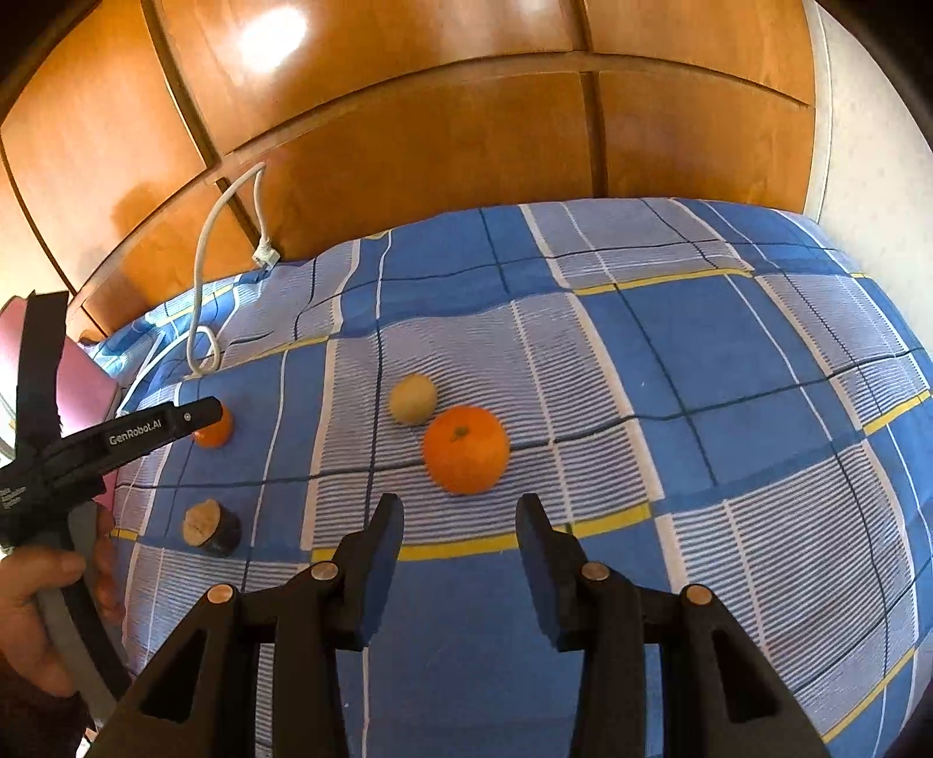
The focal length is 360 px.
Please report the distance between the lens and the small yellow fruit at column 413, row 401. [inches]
7.3 inches or so.
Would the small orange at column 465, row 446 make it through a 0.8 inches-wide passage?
No.
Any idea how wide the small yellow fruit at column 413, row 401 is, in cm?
I'd put it at 2.6 centimeters.
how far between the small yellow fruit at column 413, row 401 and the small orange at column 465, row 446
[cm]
5.1 centimeters or so.
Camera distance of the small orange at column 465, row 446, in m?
0.147 meters from the camera.
